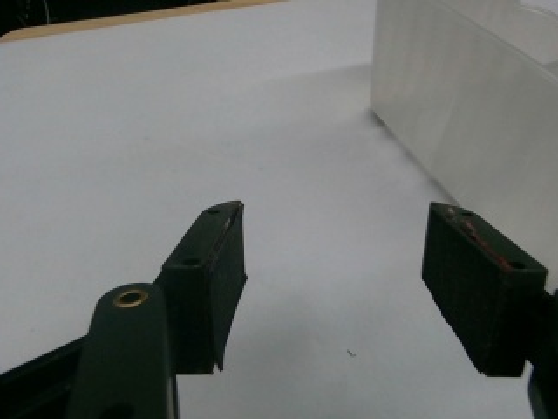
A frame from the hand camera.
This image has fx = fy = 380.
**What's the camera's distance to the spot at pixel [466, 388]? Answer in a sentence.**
The spot at pixel [466, 388] has a depth from the camera of 6.4 inches.

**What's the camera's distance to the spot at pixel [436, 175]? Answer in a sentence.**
The spot at pixel [436, 175] has a depth from the camera of 9.1 inches.

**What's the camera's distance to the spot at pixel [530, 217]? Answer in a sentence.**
The spot at pixel [530, 217] has a depth from the camera of 6.6 inches.

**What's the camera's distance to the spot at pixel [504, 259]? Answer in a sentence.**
The spot at pixel [504, 259] has a depth from the camera of 2.8 inches.

